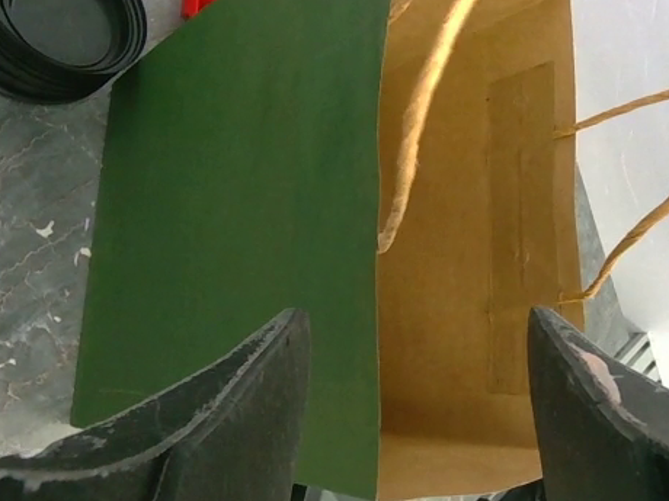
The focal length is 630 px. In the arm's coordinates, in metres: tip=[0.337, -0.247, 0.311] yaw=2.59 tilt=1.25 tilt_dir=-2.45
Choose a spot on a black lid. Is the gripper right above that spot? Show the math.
Black lid: pixel (39, 10)
Spot straight below the gripper: (60, 364)
Error right in the image ~ -0.045 m
Error up in the image ~ 0.182 m
Image right, in the arm's axes = (cos(yaw), sin(yaw)) = (cos(2.59), sin(2.59)) = (-0.852, 0.524)
Image up, in the arm's axes = (-sin(yaw), cos(yaw)) = (-0.524, -0.852)
Move = error right * image right + error up * image up = -0.045 * (-0.852, 0.524) + 0.182 * (-0.524, -0.852) = (-0.057, -0.179) m
Target = tip + move = (0.337, -0.247) + (-0.057, -0.179) = (0.280, -0.426) m
Length of the move = sqrt((-0.057)**2 + (-0.179)**2) = 0.188 m
Lined up (within 0.02 m)? 0.188 >= 0.02, so no
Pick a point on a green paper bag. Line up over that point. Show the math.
Green paper bag: pixel (258, 108)
Spot straight below the gripper: (60, 364)
Error right in the image ~ 0.012 m
Error up in the image ~ 0.095 m
Image right, in the arm's axes = (cos(yaw), sin(yaw)) = (cos(2.59), sin(2.59)) = (-0.852, 0.524)
Image up, in the arm's axes = (-sin(yaw), cos(yaw)) = (-0.524, -0.852)
Move = error right * image right + error up * image up = 0.012 * (-0.852, 0.524) + 0.095 * (-0.524, -0.852) = (-0.060, -0.075) m
Target = tip + move = (0.337, -0.247) + (-0.060, -0.075) = (0.277, -0.322) m
Length of the move = sqrt((-0.060)**2 + (-0.075)**2) = 0.096 m
Lined up before the move (within 0.02 m)? 0.096 >= 0.02, so no
